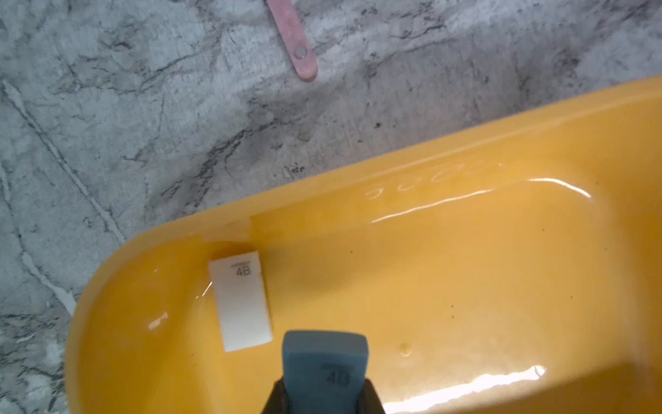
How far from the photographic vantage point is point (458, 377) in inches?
5.67

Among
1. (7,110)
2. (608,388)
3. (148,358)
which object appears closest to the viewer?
(148,358)

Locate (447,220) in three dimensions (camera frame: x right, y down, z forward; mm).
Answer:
(57, 7, 146)

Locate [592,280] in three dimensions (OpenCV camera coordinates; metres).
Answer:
(0.125, 0.033, 0.143)

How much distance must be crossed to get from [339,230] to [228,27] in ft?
0.380

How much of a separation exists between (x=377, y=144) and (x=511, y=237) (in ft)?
0.254

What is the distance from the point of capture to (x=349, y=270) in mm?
147

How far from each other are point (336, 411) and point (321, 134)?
117 mm

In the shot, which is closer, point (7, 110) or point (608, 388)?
point (608, 388)

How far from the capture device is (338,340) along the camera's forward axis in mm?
78

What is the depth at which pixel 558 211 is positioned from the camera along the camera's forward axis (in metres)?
0.145

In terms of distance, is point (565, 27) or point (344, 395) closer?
point (344, 395)

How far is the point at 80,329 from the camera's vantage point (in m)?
0.092

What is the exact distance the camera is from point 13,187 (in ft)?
0.526

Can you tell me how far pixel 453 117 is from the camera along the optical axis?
0.496ft

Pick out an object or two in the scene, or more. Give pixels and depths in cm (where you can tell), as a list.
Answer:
- yellow storage box [521,158]
- blue-grey eraser [324,359]: 7.4 cm
- white eraser [240,305]: 14.0 cm

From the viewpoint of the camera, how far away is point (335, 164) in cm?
15.4
